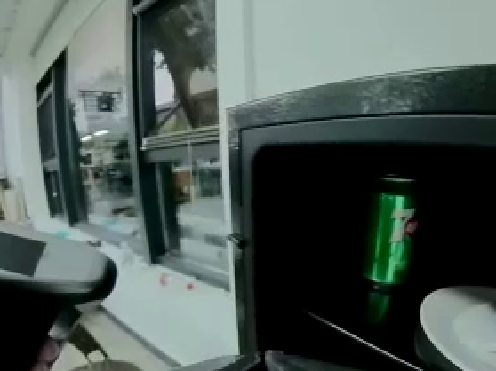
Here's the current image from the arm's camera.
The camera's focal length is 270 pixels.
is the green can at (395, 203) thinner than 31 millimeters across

no

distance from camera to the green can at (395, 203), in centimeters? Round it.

24 centimeters

